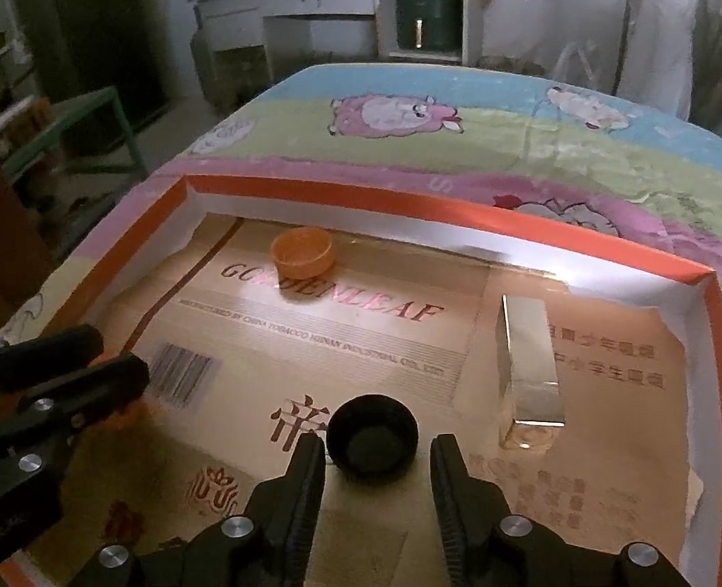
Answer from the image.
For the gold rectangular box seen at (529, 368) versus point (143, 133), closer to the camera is the gold rectangular box seen at (529, 368).
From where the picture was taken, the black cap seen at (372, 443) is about 5.3 inches away.
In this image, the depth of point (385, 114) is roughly 13.8 inches.
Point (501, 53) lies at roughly 63.1 inches from the camera.
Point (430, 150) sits 11.6 inches from the camera.
